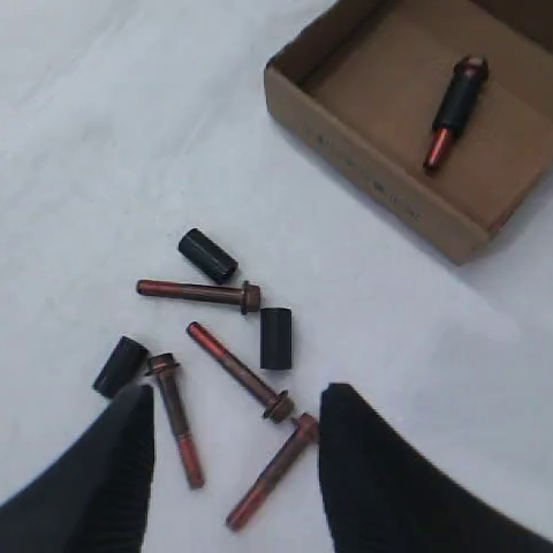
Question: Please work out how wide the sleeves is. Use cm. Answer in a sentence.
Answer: The physical width of the sleeves comes out to 1.7 cm.

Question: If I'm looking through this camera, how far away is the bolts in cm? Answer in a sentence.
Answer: The depth of the bolts is 33.5 cm.

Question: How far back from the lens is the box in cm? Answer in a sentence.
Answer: The photo places the box at a depth of 32.7 cm.

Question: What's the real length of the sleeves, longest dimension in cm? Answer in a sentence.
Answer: The longest visible dimension of the sleeves is 3.4 cm.

